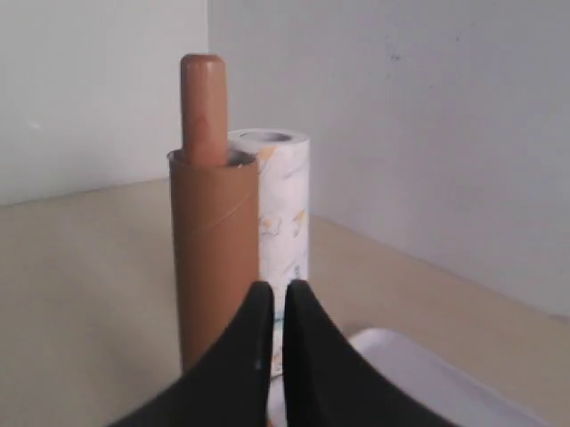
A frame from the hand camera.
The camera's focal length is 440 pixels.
Which is closest to the gripper fingers — the brown cardboard tube at (213, 258) or the white tray at (427, 374)?
A) the brown cardboard tube
B) the white tray
A
Would the paper towel roll at (283, 214) remain out ahead of the end effector after it moves 5 in forward?
A) No
B) Yes
B
